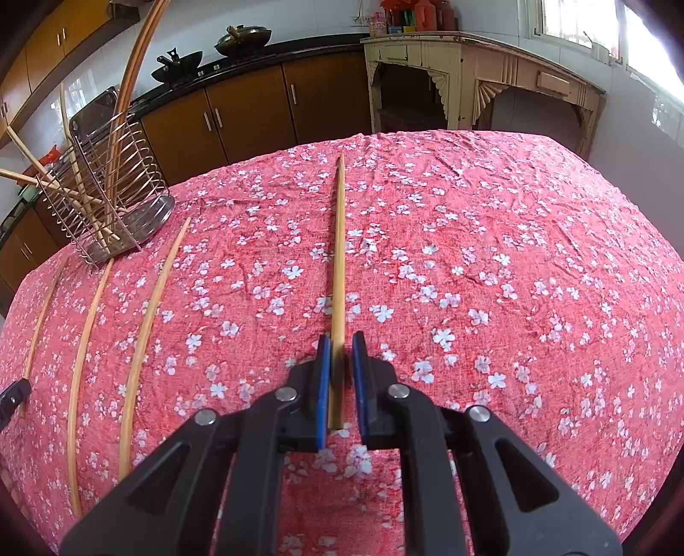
need distance the cream side table located at 470,77 to the point at 463,95
a. 0.18 m
b. 0.05 m
c. 0.10 m
b
From the camera's point of view, is the cream side table located at 470,77 or the point at 522,297 farther away?
a. the point at 522,297
b. the cream side table located at 470,77
b
depth from camera for the point at 280,193
a. 0.22 m
b. 0.45 m
c. 0.11 m
a
